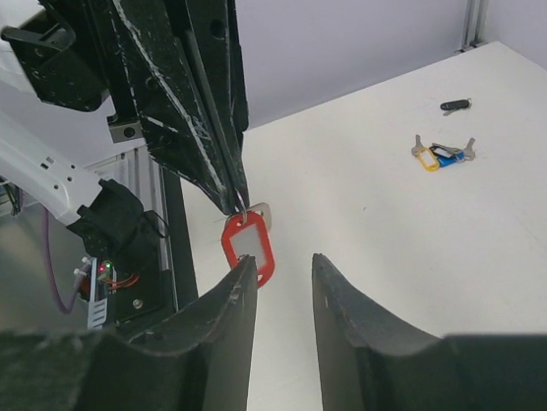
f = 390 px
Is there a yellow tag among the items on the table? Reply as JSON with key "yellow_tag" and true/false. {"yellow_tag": true}
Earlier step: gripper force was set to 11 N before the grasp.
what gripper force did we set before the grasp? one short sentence The gripper force was set to 11 N.
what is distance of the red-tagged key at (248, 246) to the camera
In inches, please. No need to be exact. 6 in
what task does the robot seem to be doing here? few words Picking up tagged keys
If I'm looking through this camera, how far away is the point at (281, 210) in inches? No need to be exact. 24 in
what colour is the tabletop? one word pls White
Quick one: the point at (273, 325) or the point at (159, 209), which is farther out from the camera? The point at (159, 209)
